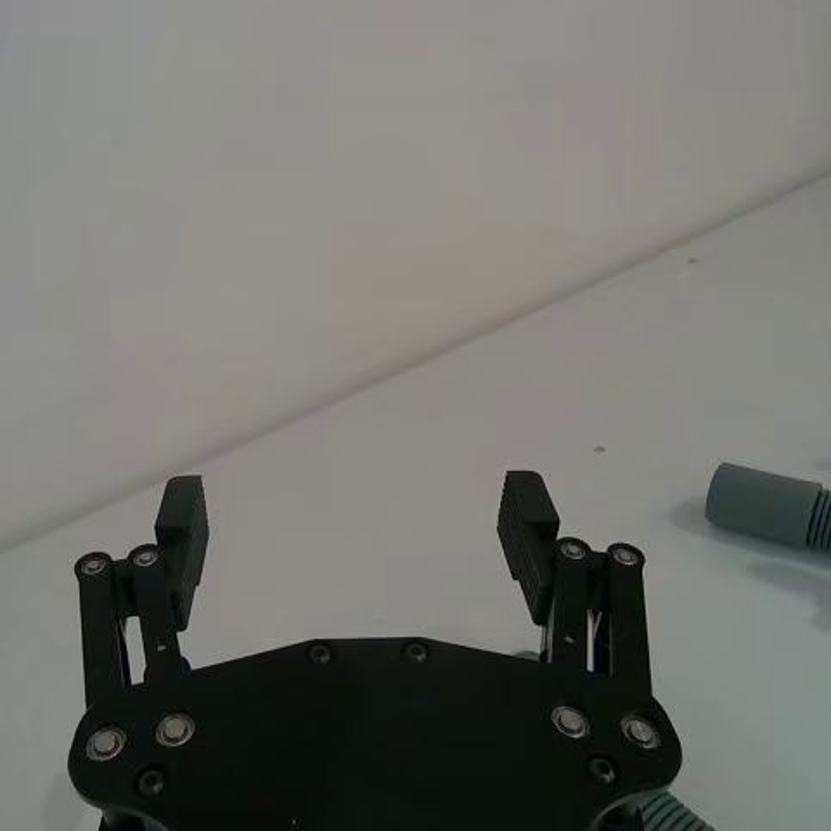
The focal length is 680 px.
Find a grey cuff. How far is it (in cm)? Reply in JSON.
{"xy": [762, 501], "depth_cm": 27.4}
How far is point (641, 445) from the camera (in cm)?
36.2
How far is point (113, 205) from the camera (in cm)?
38.2
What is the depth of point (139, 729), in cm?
11.1
